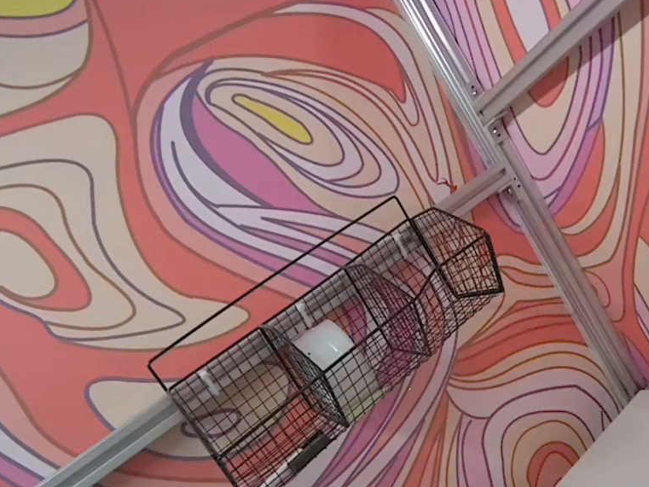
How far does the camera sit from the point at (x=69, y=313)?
68.1 centimetres
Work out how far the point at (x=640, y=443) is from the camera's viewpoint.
64.0 centimetres
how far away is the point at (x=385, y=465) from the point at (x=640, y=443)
33.2 centimetres
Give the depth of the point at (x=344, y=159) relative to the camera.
79.7 centimetres
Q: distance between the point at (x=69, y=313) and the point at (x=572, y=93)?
63.0 centimetres
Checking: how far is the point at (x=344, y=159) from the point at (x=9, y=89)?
35.7 centimetres
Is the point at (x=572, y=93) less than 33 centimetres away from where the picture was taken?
No
